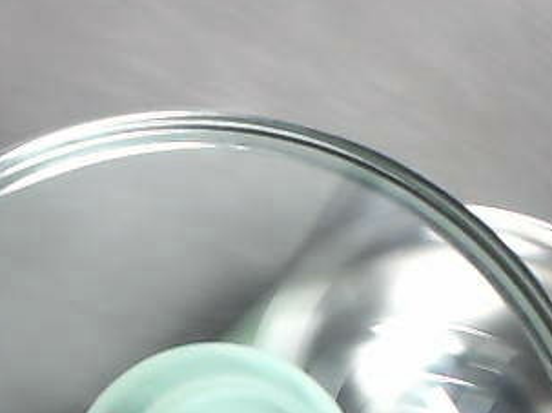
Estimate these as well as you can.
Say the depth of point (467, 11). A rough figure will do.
Around 53 centimeters.
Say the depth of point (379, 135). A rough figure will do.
Around 48 centimeters.
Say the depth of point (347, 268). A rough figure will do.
Around 19 centimeters.
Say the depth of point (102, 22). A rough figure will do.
Around 49 centimeters.
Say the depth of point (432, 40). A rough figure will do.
Around 52 centimeters.
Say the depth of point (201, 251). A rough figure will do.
Around 47 centimeters.
